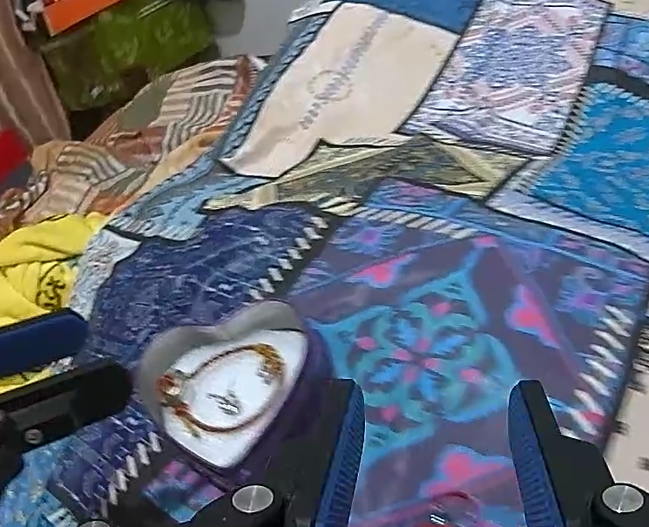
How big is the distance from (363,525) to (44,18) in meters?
1.716

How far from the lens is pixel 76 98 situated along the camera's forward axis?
65.75 inches

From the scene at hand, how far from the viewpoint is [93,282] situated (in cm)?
46.4

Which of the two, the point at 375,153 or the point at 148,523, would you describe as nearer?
the point at 148,523

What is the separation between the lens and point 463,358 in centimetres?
25.9

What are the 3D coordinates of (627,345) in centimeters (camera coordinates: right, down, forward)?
(15.2, 4.2, 23.9)

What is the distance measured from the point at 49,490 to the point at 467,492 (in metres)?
0.254

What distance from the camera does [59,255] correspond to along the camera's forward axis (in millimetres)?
559

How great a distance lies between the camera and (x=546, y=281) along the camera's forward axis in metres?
0.279

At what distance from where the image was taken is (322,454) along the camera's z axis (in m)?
0.093

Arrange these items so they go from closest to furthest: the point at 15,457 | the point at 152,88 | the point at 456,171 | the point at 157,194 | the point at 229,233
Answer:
the point at 15,457 → the point at 229,233 → the point at 456,171 → the point at 157,194 → the point at 152,88

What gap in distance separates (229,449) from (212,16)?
1838mm

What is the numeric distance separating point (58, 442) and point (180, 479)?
110mm

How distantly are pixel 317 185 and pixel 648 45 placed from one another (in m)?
0.432

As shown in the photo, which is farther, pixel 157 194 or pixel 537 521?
pixel 157 194

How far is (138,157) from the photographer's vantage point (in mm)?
988

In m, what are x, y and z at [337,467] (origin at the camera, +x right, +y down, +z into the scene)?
(0.001, 0.037, 0.092)

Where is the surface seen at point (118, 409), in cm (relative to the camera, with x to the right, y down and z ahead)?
(-7.2, 4.9, 17.1)

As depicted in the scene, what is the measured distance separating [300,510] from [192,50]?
183.3cm

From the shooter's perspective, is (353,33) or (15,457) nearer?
(15,457)

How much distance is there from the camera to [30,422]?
0.136 metres

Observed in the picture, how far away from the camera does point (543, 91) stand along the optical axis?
0.533 metres

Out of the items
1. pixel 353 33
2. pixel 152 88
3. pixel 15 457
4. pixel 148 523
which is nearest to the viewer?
pixel 15 457
